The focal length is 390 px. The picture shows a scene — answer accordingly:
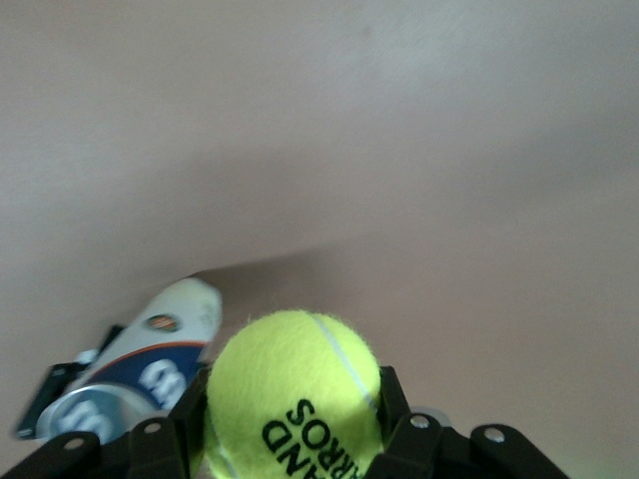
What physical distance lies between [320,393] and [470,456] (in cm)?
4.5

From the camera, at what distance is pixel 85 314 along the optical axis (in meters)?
0.44

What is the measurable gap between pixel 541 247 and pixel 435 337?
16.3 cm

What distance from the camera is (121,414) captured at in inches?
9.63

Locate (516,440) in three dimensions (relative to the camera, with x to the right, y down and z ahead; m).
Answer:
(0.051, 0.053, 0.101)

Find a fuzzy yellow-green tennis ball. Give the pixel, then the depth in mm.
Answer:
[297, 391], 119 mm

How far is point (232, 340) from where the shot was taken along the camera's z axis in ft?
0.46

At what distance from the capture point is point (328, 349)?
13.2cm

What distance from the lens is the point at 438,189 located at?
1.375 ft

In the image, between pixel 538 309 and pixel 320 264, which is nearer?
pixel 320 264

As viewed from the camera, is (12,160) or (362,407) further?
(12,160)

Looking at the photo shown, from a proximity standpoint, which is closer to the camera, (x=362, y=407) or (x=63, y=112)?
(x=362, y=407)

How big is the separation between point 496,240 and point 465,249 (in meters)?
0.04

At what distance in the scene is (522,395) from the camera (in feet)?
1.68

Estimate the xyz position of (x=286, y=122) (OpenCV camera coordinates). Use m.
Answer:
(-0.036, -0.120, 0.390)

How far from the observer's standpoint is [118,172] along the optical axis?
39.6 cm

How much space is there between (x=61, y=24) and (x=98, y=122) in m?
0.09

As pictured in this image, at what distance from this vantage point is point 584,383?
0.51m
